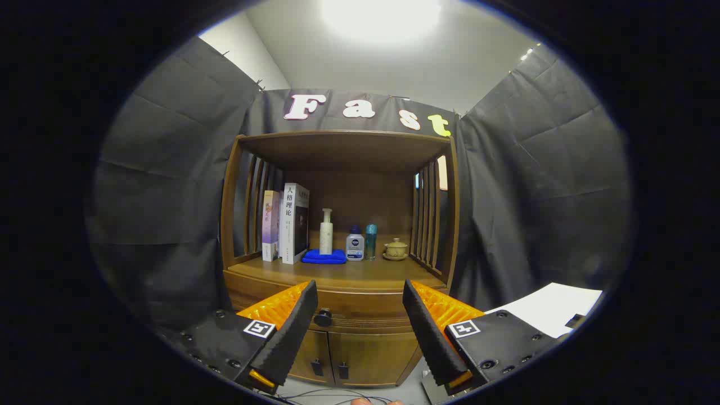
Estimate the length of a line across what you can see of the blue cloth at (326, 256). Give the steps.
Actual size ~ 12.9 cm
Opposite edges: (303, 256), (345, 256)
Size in pixels = 345 - 303 = 42 px
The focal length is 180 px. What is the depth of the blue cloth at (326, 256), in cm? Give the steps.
Depth = focal length * actual size / size in pixels = 180 * 12.9 / 42 = 55.3 cm
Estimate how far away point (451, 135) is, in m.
1.290
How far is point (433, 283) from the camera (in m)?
0.376
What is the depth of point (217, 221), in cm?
75.6
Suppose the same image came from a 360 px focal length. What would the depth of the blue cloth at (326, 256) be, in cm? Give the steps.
Depth = focal length * actual size / size in pixels = 360 * 12.9 / 42 = 110.6 cm
